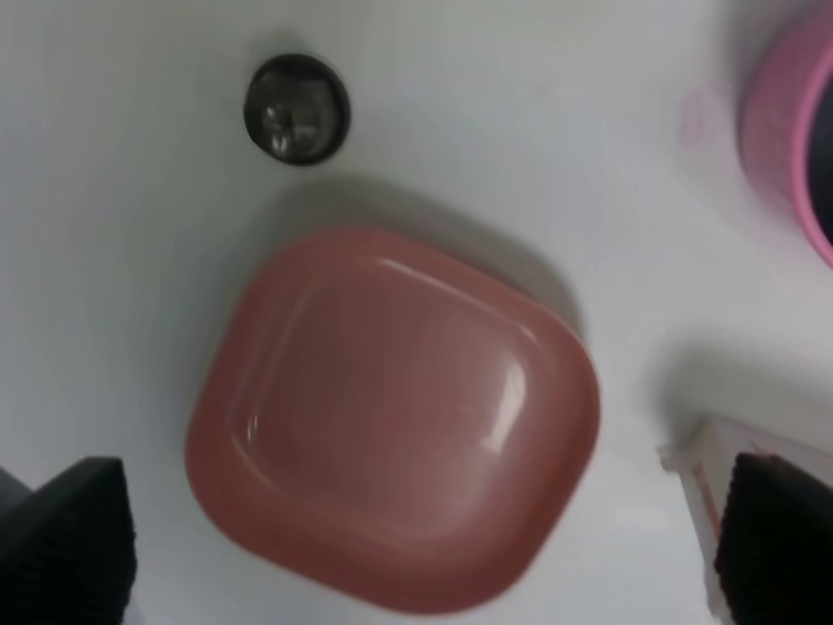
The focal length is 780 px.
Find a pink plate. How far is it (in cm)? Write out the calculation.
Position in the image: (392, 422)
Edges: (222, 347), (567, 500)
Span in the image = √((567 − 222)² + (500 − 347)²) = 377 px
Actual span ≈ 13.5 cm
Distance from the camera = focal length × actual span / span in the image = 780 × 13.5 / 377 = 27.9 cm
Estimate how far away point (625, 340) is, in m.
0.284
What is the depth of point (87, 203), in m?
0.278
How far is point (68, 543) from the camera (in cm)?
9.6
